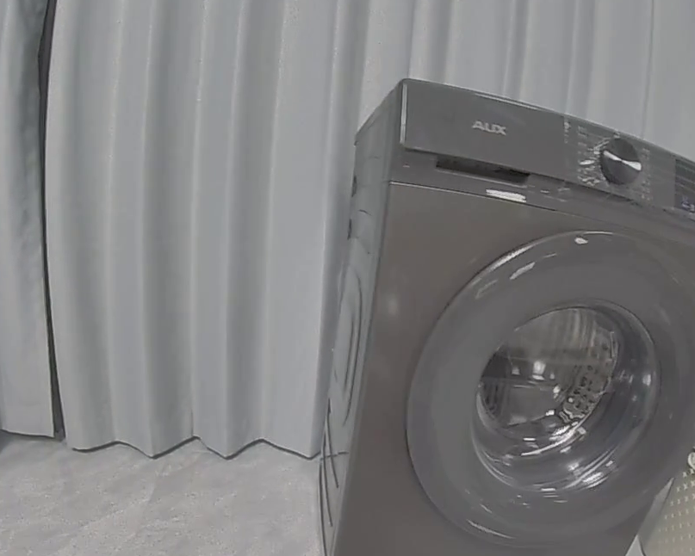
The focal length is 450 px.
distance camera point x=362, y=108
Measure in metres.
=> 1.051 metres.
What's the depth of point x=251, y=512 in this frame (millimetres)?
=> 911 millimetres.
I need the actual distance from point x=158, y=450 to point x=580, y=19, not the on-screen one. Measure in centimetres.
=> 157.5 centimetres.
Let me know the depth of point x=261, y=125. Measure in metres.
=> 1.038 metres.
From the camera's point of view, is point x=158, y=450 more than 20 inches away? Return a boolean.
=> True
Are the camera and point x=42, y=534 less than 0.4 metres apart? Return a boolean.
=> False
